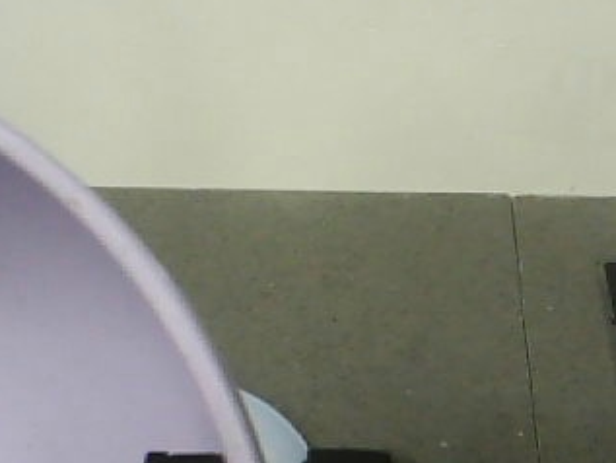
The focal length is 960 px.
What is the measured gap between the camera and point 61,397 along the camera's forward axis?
0.507 ft

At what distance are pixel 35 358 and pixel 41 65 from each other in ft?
2.295

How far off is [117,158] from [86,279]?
2.380 ft

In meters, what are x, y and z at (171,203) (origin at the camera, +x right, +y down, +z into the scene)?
(-0.118, -0.024, 0.833)

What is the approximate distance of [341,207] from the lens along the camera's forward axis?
0.813 meters

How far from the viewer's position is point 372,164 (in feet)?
2.692

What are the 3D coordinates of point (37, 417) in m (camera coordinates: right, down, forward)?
(-0.045, 0.031, 0.158)

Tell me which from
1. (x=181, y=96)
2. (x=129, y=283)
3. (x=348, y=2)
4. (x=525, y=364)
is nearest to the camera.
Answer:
(x=129, y=283)

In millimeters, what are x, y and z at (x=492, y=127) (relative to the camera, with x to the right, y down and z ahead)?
(149, -84, 789)

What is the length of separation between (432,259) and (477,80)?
0.486 feet

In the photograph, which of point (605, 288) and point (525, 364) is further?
point (605, 288)

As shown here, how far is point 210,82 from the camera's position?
31.47 inches

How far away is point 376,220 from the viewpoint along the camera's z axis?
792 mm

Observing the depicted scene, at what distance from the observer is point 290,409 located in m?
0.606

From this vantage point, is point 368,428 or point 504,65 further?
point 504,65

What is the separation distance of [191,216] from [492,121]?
0.851 feet

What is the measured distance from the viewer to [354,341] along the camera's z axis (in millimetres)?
660

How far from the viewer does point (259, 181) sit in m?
0.844

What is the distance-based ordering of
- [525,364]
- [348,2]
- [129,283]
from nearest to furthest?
[129,283], [525,364], [348,2]

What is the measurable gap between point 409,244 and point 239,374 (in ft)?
0.646

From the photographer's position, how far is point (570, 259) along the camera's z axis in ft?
2.399

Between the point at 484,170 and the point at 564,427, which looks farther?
the point at 484,170

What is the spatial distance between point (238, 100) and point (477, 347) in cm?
29.7
